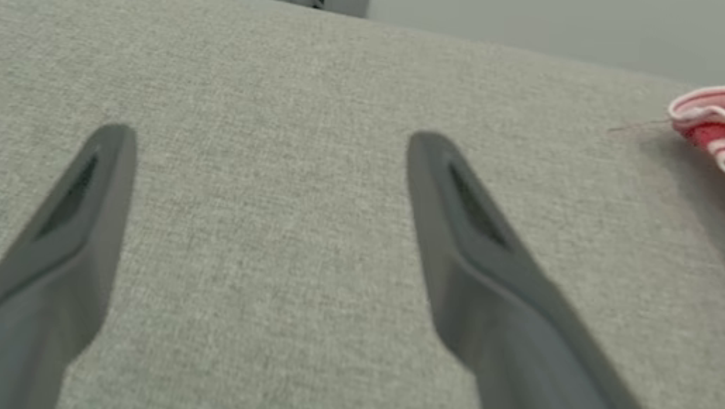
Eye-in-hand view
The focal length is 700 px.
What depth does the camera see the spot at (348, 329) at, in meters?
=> 0.185 meters
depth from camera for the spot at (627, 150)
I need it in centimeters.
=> 26.9 centimeters
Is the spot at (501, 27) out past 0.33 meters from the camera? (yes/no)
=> Yes
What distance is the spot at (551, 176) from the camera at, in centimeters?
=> 24.7 centimeters
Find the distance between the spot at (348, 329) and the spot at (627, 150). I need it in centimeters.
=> 14.2 centimeters
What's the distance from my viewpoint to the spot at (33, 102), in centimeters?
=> 22.3 centimeters
